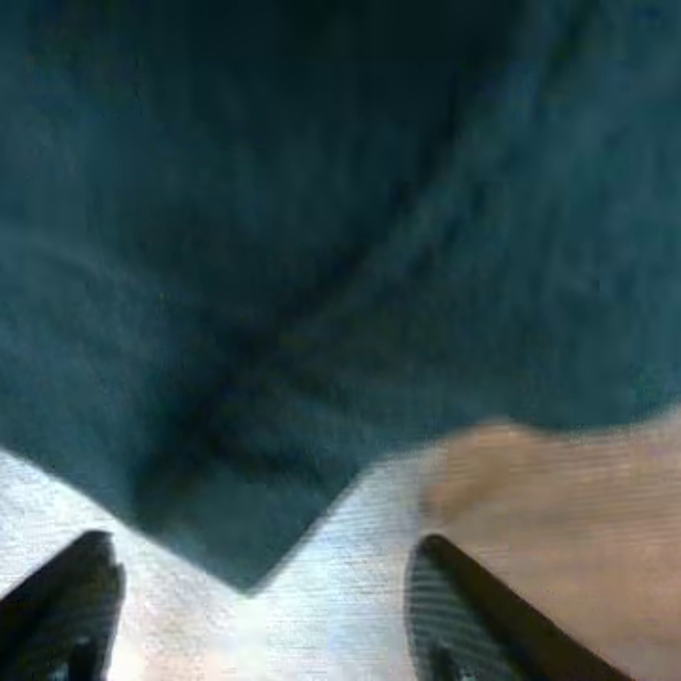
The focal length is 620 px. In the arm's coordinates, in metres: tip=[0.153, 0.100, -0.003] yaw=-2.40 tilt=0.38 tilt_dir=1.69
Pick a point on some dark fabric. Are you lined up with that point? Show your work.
Dark fabric: pixel (218, 243)
Where the gripper would land: (276, 501)
Offset right in the image ≈ -0.009 m
Offset up in the image ≈ 0.050 m
Image right, in the arm's axes = (cos(yaw), sin(yaw)) = (cos(-2.40), sin(-2.40)) = (-0.737, -0.675)
Image up, in the arm's axes = (-sin(yaw), cos(yaw)) = (0.675, -0.737)
Move = offset right × image right + offset up × image up = -0.009 × (-0.737, -0.675) + 0.050 × (0.675, -0.737) = (0.040, -0.031) m
Target = tip + move = (0.153, 0.100) + (0.040, -0.031) = (0.193, 0.069) m
Distance to move = √(0.040² + (-0.031)²) = 0.051 m
Lined up (within 0.02 m)? 0.051 ≥ 0.02, so no
